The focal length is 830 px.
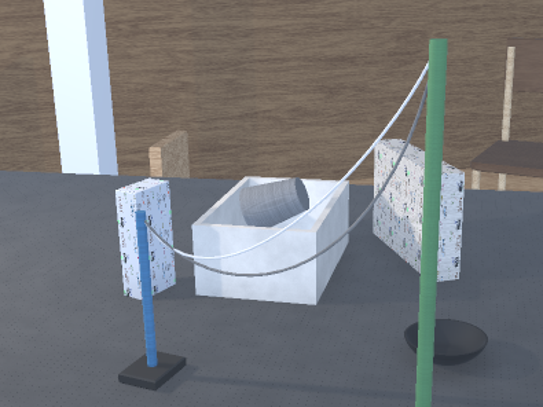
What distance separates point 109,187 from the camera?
1.981 meters

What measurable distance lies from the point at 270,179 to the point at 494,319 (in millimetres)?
522

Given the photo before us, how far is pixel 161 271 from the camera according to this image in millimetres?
1353

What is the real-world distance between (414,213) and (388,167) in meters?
0.133

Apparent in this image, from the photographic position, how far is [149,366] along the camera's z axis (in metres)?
1.079

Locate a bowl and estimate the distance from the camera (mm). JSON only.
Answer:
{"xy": [451, 341], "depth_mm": 1145}

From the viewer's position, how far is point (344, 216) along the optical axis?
1508 mm

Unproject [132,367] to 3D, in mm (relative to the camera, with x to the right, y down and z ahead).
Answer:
(-182, 215, 1078)

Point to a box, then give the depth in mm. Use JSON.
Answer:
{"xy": [407, 206], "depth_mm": 1436}

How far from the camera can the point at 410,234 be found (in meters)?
1.434

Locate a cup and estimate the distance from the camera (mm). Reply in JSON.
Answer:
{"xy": [274, 202], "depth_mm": 1373}

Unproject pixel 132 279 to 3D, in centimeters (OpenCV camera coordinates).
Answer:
(-22.3, 12.3, 132.6)

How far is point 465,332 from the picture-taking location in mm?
1143

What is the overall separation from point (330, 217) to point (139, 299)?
1.114 feet

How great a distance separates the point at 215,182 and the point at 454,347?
3.233 feet

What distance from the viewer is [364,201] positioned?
71.78 inches

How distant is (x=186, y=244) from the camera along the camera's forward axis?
5.191 ft
